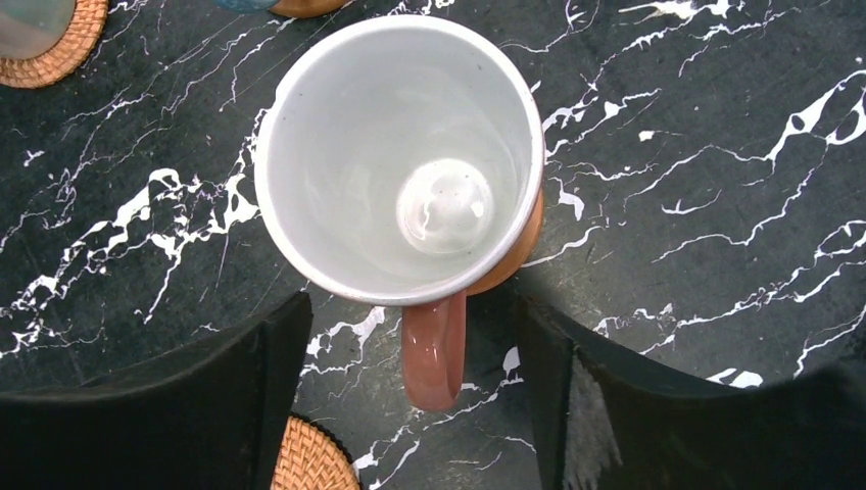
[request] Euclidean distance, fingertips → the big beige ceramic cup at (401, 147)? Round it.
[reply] 2 inches
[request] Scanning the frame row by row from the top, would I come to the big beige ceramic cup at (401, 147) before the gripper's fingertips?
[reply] yes
